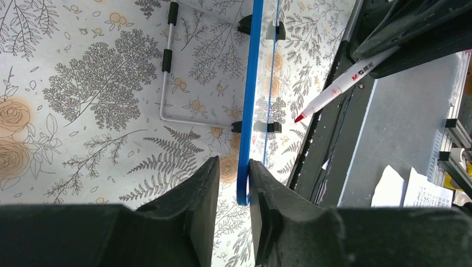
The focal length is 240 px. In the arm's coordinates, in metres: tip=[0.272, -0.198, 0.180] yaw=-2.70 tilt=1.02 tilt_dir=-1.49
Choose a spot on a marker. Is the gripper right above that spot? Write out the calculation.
Marker: pixel (358, 72)
Spot straight below the gripper: (166, 156)
Gap right in the image ≈ 0.068 m
Gap up in the image ≈ 0.060 m
Image right, in the arm's axes = (cos(yaw), sin(yaw)) = (cos(-2.70), sin(-2.70)) = (-0.904, -0.427)
Image up, in the arm's axes = (-sin(yaw), cos(yaw)) = (0.427, -0.904)
Move = gap right × image right + gap up × image up = 0.068 × (-0.904, -0.427) + 0.060 × (0.427, -0.904) = (-0.036, -0.083) m
New position = tip + move = (0.272, -0.198) + (-0.036, -0.083) = (0.236, -0.281) m
Length of the move = √((-0.036)² + (-0.083)²) = 0.090 m
Lined up (within 0.02 m)? 0.090 ≥ 0.02, so no
